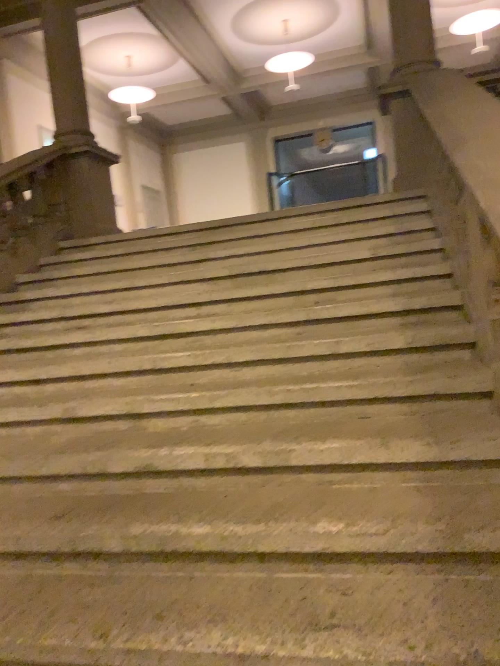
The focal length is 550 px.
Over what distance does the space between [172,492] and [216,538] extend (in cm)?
34

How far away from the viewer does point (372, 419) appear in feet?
7.08

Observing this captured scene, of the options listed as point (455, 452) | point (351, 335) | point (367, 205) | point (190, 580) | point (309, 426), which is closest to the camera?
point (190, 580)

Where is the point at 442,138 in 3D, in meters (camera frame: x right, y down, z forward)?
(0.86, -0.84, 2.46)

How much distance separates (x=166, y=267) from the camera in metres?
4.02

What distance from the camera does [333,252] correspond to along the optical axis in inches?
143

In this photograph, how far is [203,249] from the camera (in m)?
4.19

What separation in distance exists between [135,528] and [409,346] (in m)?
1.43

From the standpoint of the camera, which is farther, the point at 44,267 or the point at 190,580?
the point at 44,267

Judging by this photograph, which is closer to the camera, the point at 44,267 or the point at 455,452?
the point at 455,452

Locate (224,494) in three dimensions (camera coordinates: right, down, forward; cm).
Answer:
(-9, 59, 195)

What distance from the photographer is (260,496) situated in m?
1.89

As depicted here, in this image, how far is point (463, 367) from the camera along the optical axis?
2.27 metres

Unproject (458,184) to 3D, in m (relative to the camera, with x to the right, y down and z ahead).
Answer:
(1.05, -0.71, 2.77)

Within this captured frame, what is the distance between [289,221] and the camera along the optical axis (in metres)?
4.36

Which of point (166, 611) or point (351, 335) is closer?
point (166, 611)

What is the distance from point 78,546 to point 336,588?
0.87 m

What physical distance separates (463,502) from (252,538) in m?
0.65

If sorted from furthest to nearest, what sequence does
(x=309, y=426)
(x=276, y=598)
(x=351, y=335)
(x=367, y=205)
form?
(x=367, y=205), (x=351, y=335), (x=309, y=426), (x=276, y=598)

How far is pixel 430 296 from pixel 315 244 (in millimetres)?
1219

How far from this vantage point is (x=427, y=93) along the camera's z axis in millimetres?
3469

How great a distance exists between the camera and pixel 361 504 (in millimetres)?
1754

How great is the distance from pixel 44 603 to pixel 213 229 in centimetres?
337
